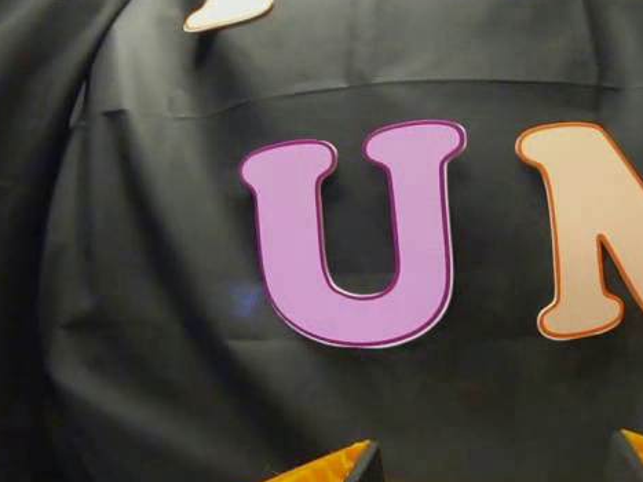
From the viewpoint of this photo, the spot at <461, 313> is 20.9 inches away.
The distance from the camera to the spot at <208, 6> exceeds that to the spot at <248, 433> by 4.5 inches.
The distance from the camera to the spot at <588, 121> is 19.8 inches.
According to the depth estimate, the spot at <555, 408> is 18.9 inches from the camera.
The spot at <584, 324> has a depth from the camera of 18.4 inches.
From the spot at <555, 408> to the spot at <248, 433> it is 18.2 inches.
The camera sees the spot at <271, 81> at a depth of 26.2 inches.
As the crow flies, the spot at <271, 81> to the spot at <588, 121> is 19.1 inches.
